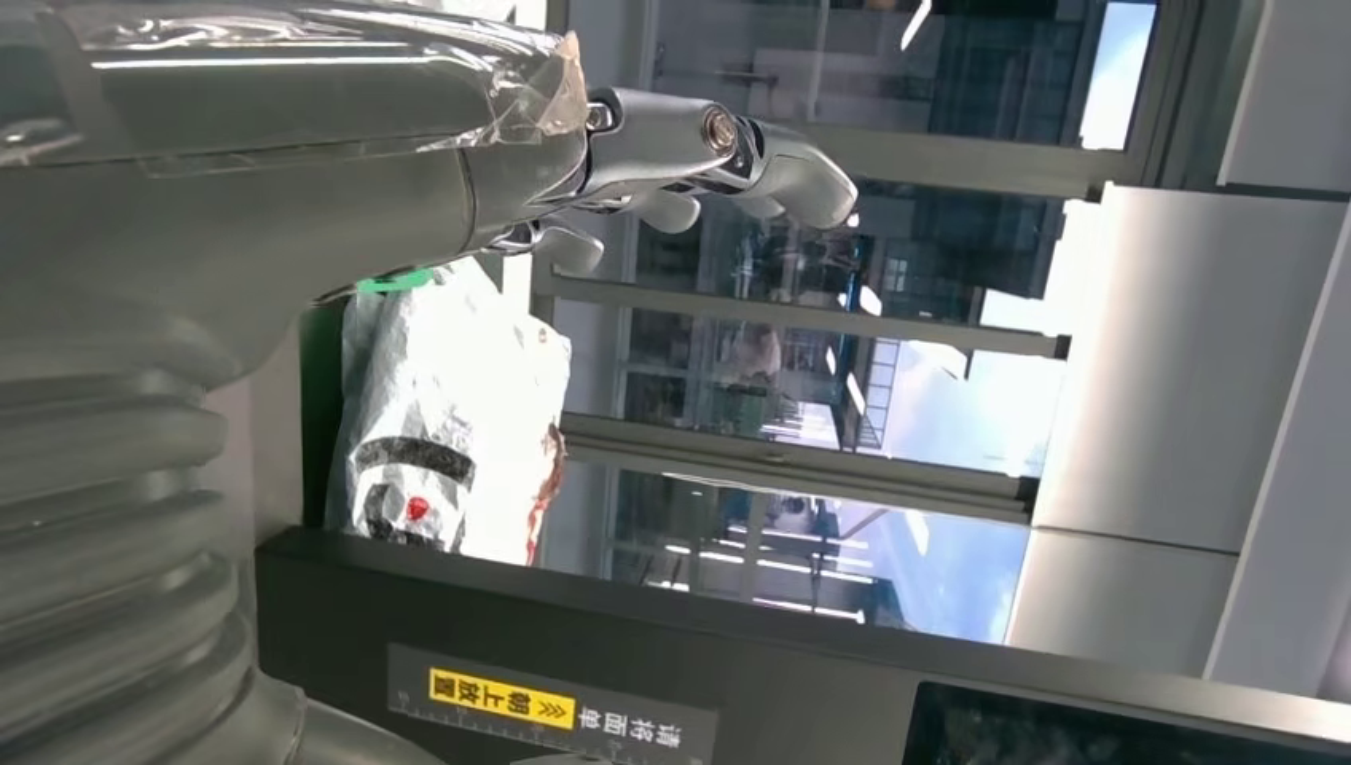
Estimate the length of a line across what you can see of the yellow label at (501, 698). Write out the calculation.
True span ~ 9.3 cm
Opposite edges: (429, 683), (574, 714)
Span in the image = sqrt((574 - 429)**2 + (714 - 683)**2) = 148 px
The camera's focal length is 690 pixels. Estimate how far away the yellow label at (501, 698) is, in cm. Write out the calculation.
Depth = focal length * true span / span in the image = 690 * 9.3 / 148 = 43.4 cm
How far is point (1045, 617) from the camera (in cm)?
220.9
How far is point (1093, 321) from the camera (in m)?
2.013
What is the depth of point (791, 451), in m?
2.354
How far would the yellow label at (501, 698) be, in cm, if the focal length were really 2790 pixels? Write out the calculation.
Depth = focal length * true span / span in the image = 2790 * 9.3 / 148 = 175.3 cm
